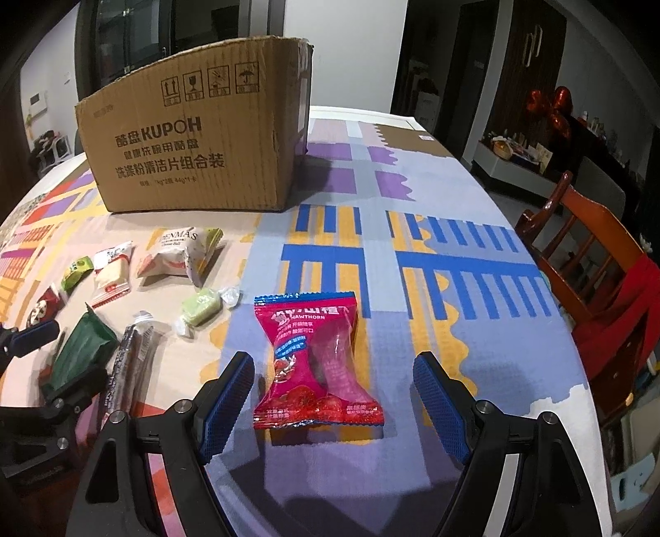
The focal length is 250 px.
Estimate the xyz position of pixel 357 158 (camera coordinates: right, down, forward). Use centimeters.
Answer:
(3.3, -17.2, 31.5)

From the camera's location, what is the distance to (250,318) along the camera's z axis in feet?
0.50

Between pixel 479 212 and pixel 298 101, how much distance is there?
0.23 m

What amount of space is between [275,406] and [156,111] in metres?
0.23

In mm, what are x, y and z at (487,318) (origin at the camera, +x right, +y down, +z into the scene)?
(114, 25, 164)

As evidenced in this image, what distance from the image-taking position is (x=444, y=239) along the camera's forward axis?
0.709 feet

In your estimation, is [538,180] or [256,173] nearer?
[256,173]

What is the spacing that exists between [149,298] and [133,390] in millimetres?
74

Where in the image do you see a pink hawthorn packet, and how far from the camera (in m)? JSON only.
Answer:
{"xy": [315, 355], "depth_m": 0.111}

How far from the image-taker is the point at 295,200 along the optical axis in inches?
9.25

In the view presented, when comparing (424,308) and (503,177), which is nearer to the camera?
(424,308)

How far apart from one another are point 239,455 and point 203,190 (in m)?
0.21

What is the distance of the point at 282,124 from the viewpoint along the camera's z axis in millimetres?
160

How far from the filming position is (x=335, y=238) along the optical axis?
0.20 metres

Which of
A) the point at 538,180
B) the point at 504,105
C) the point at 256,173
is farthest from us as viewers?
the point at 538,180

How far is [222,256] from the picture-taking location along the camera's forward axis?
0.601ft

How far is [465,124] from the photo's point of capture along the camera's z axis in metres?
2.12

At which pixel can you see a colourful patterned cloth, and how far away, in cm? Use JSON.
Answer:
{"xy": [412, 256], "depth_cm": 19.9}

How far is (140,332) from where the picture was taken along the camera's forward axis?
0.388 feet

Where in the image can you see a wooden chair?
(594,248)
